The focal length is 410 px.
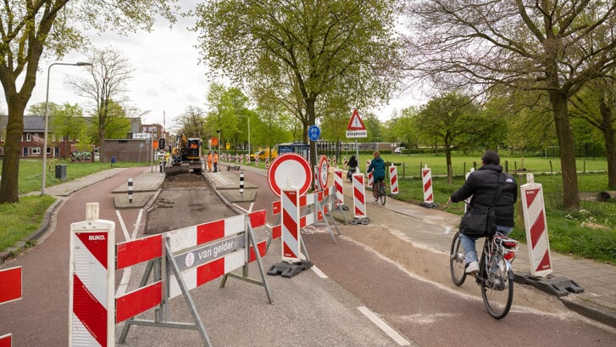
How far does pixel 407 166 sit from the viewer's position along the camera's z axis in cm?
3931

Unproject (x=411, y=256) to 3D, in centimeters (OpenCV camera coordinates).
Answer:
(185, 149, 730)

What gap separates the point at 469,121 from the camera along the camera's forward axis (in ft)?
67.9

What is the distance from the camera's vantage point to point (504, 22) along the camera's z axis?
486 inches

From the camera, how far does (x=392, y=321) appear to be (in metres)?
4.34

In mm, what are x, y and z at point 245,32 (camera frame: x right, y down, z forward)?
(-2490, -5585, 16203)

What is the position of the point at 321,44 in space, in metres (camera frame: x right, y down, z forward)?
(0.58, -5.50, 17.42)

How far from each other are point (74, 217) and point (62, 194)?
21.3 feet

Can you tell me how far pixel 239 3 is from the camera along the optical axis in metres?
15.8

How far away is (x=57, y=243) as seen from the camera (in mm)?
8836

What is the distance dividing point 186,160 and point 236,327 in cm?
3058

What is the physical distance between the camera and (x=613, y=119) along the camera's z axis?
61.9 ft

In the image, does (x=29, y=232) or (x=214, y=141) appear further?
(x=214, y=141)

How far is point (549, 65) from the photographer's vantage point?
406 inches

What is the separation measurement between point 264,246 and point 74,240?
3.19 meters

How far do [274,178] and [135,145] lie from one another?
56206 millimetres

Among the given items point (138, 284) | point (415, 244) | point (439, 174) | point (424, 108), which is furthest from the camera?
point (439, 174)

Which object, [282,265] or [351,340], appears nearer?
[351,340]

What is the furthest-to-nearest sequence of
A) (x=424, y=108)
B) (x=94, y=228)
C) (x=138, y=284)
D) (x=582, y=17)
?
(x=424, y=108)
(x=582, y=17)
(x=138, y=284)
(x=94, y=228)

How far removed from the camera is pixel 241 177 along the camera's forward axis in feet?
52.7

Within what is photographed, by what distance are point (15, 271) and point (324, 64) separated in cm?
1492

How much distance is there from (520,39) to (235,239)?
1193 cm

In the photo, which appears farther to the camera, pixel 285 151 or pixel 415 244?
pixel 285 151
